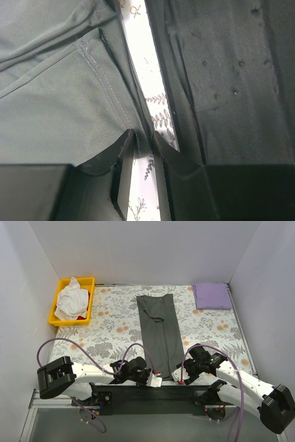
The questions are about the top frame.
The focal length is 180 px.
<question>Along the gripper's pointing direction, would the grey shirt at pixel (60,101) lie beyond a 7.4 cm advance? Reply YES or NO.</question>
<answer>NO.</answer>
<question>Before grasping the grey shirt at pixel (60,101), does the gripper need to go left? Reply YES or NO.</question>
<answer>YES.</answer>
